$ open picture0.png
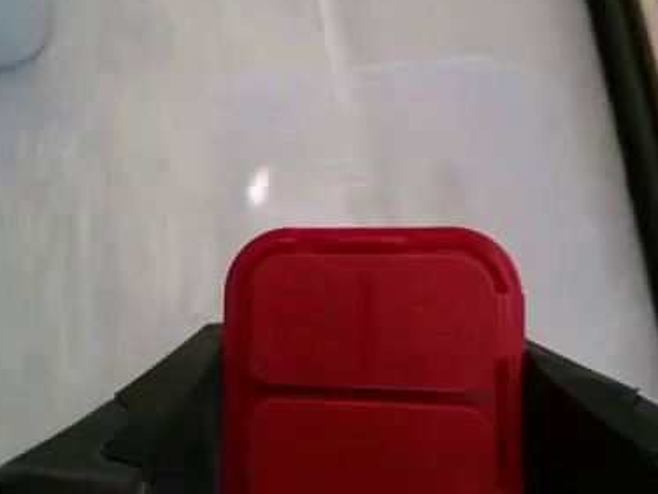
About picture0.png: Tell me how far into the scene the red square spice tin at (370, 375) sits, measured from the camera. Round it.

9 cm

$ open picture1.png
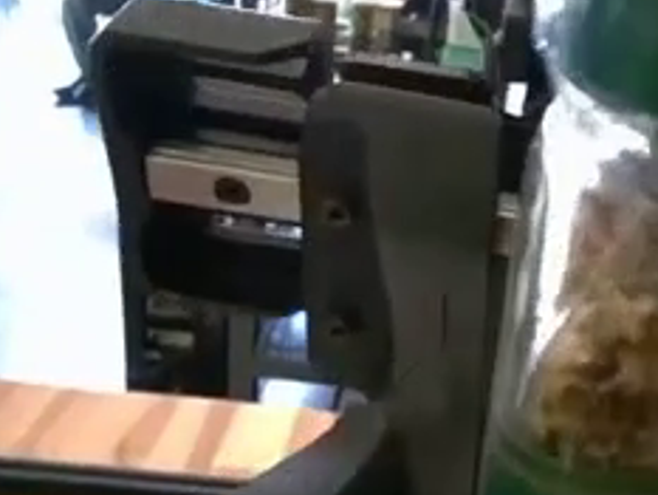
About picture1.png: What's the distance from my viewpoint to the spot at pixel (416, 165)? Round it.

13 cm

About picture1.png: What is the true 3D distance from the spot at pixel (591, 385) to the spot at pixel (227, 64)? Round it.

12 cm

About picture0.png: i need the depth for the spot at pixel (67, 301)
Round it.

29 cm

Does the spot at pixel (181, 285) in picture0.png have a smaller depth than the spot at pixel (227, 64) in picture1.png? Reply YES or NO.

NO

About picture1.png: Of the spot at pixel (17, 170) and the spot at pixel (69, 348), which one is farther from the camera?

the spot at pixel (17, 170)

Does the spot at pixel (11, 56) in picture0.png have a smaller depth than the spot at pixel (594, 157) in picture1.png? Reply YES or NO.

NO

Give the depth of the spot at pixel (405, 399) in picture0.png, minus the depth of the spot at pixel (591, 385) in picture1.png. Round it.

3 cm

